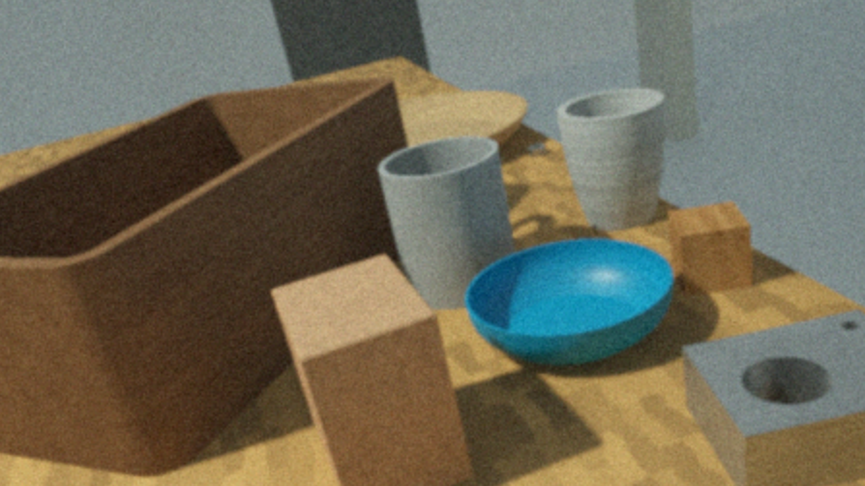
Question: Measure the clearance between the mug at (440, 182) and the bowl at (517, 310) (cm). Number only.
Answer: 1.3

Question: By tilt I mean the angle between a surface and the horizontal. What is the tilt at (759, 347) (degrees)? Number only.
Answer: 0

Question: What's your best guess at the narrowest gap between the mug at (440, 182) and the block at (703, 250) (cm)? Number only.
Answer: 8.8

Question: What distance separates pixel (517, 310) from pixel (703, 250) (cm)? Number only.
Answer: 10.0

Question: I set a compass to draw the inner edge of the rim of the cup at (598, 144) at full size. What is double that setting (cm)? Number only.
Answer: 5.4

